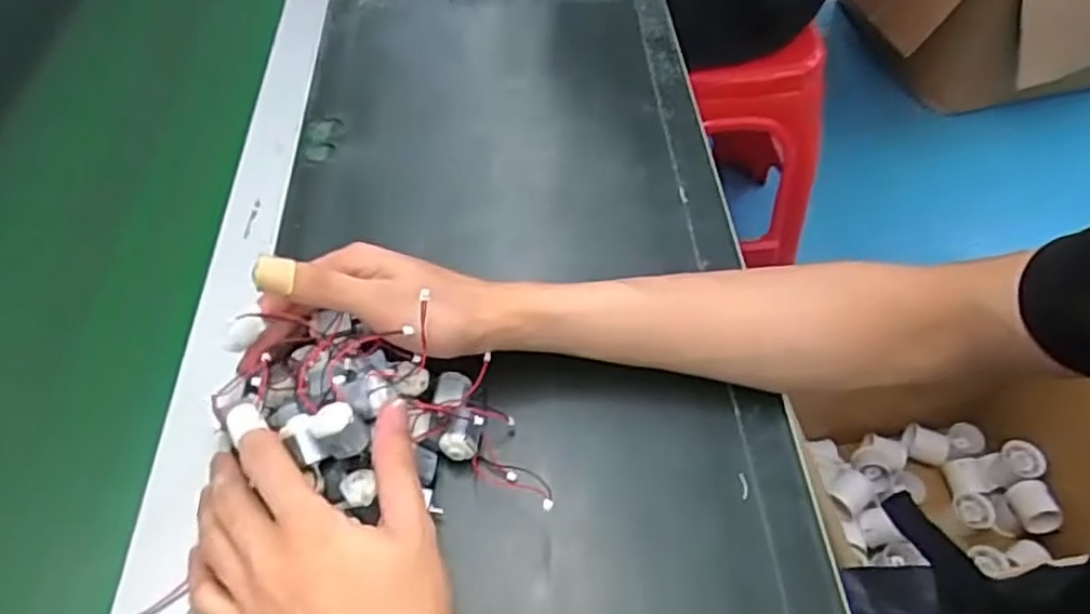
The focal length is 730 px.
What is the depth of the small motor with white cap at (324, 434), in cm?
33.4
